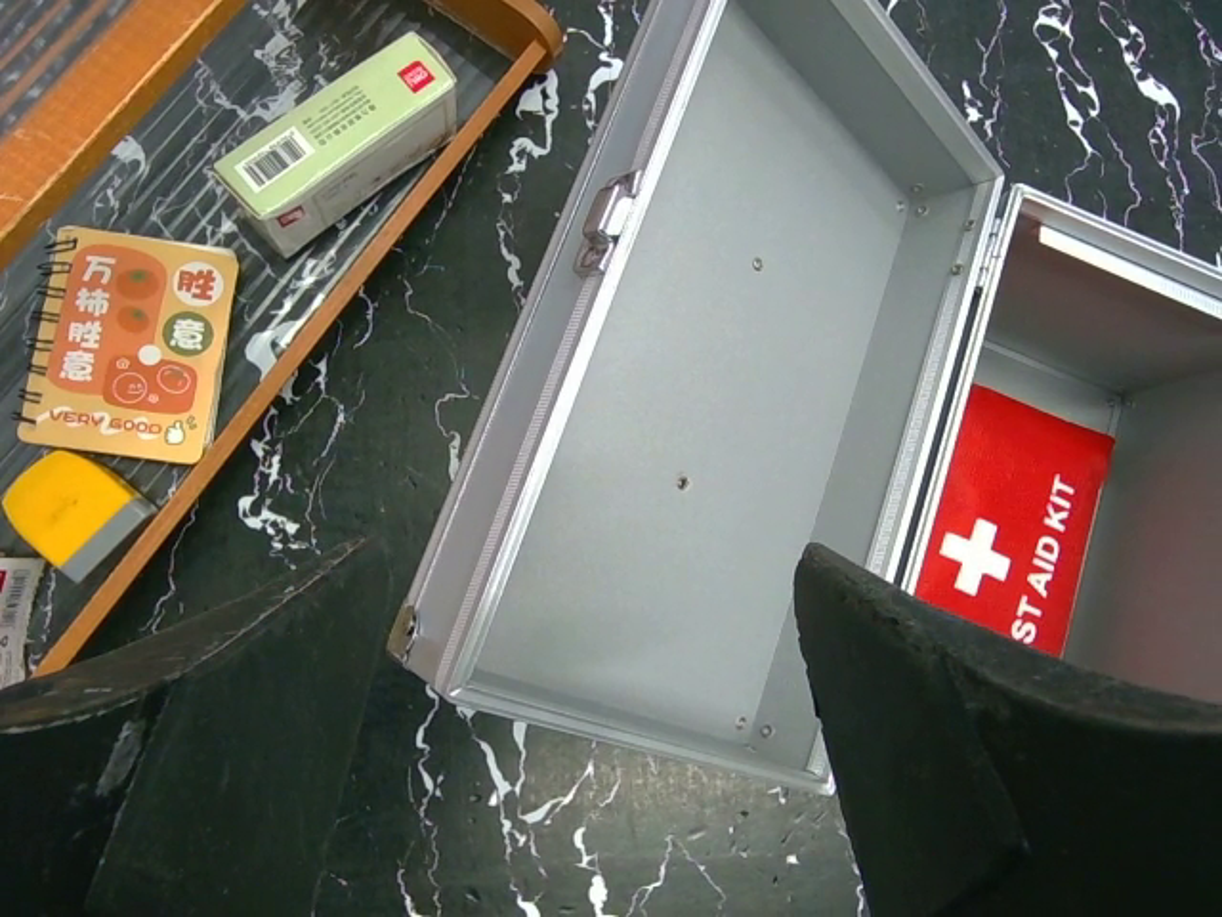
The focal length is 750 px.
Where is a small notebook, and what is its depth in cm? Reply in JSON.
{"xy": [134, 316], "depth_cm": 35.0}
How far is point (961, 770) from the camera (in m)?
0.081
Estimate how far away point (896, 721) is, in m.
0.099
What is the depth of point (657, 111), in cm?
20.2
